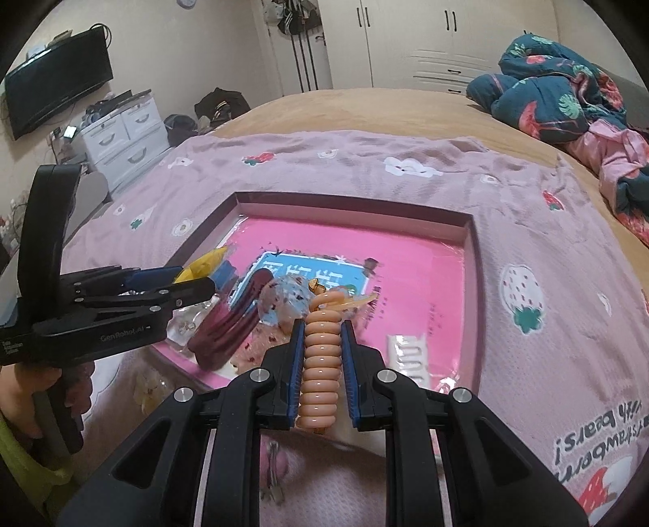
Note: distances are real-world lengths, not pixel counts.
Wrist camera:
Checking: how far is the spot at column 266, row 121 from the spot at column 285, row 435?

91.9 centimetres

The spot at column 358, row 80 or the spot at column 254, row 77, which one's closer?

The spot at column 358, row 80

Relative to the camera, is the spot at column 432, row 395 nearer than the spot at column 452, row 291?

Yes

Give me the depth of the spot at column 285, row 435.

14.9 centimetres

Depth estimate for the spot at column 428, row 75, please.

162.2 centimetres

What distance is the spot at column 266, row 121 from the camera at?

77.9 centimetres

